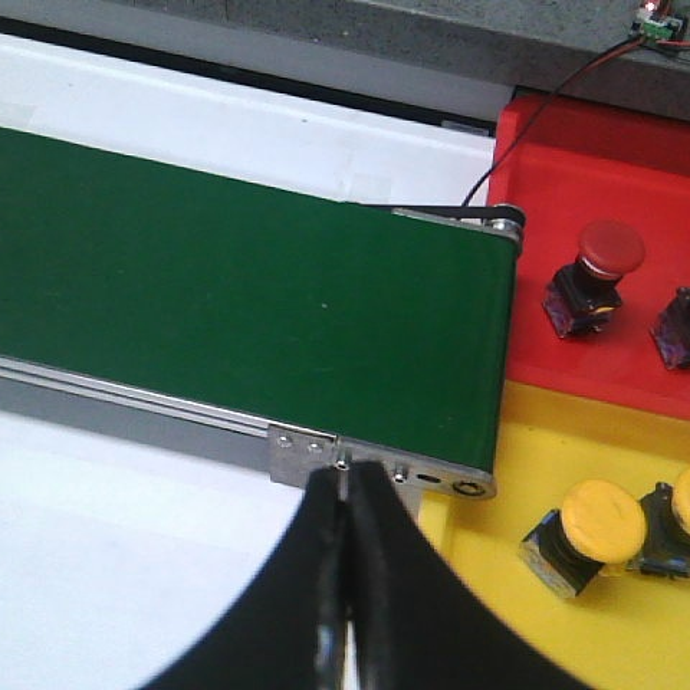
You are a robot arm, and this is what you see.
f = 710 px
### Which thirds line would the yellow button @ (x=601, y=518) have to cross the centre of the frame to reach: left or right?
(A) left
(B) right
A

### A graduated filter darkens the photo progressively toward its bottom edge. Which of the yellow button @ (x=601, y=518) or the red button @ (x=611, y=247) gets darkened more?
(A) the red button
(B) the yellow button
B

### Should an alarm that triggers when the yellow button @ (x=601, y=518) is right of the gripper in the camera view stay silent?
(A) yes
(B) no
B

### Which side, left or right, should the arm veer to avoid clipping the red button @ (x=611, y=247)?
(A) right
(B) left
B

